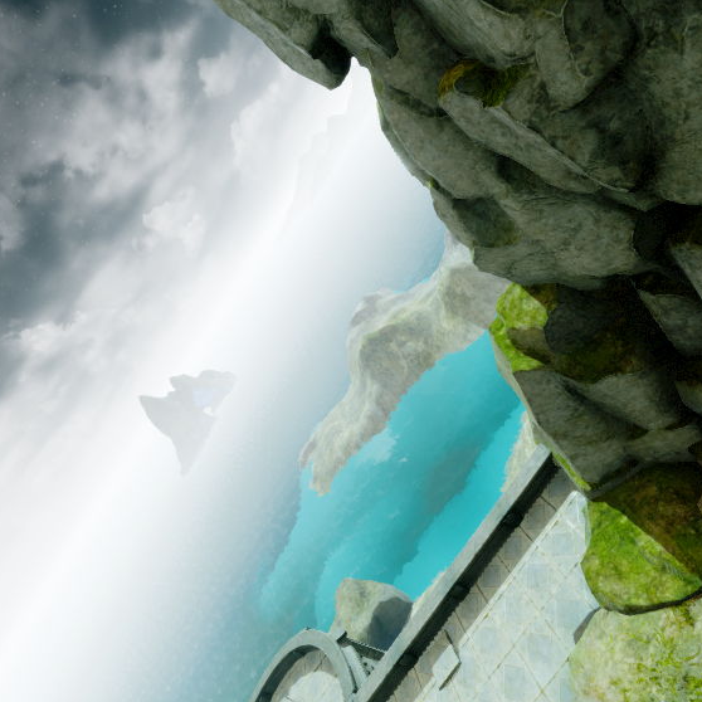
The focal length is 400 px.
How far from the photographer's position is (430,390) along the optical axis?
163 ft

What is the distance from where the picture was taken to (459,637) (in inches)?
630

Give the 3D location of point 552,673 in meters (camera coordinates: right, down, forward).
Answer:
(6.28, 9.98, 12.68)

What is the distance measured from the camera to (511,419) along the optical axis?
1375 inches

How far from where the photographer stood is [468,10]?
517cm

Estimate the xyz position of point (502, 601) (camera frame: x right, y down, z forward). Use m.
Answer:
(5.69, 9.36, 15.24)

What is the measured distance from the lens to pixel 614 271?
29.8ft

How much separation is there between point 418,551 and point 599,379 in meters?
31.7

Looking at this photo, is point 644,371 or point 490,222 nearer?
point 490,222

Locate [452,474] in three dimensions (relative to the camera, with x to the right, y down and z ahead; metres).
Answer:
(11.28, 13.66, 44.81)

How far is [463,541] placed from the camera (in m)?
32.8

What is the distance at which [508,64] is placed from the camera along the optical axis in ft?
18.1

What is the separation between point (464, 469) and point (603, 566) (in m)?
32.4

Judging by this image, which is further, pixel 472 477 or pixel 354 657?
pixel 472 477

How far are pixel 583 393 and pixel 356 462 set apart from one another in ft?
148

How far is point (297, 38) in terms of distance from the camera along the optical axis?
7.00 metres

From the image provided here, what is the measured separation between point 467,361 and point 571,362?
34.0 m

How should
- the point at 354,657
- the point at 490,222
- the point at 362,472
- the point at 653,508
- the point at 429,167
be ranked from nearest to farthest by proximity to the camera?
1. the point at 429,167
2. the point at 490,222
3. the point at 653,508
4. the point at 354,657
5. the point at 362,472

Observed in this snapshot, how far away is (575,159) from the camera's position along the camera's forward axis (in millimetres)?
6177

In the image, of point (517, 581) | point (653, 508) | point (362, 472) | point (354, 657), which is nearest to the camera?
point (653, 508)

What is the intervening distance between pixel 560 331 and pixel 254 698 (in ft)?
88.9

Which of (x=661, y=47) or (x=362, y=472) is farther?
(x=362, y=472)

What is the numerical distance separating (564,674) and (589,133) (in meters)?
14.9
